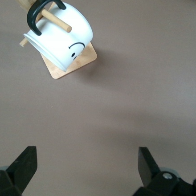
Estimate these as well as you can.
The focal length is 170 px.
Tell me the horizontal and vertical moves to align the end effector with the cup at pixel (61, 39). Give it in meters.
Left: 0.047m / up: 0.132m.
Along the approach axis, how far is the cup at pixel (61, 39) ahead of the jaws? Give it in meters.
0.117m.
